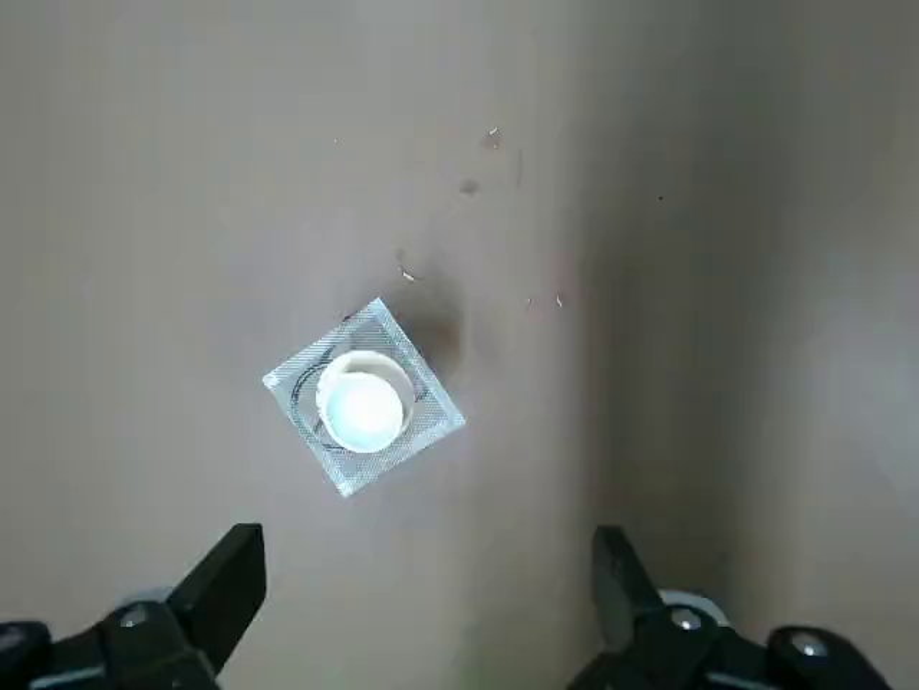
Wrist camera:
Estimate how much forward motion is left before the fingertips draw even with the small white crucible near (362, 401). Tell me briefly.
Still 29.0 cm.
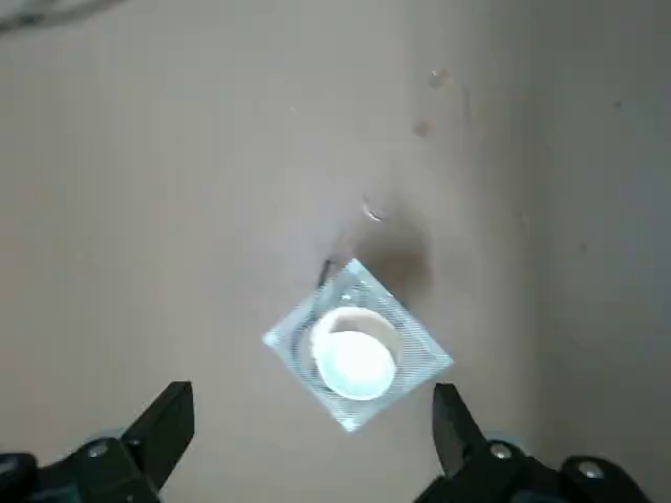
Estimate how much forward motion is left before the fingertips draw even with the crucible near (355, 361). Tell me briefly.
Still 19.1 cm.
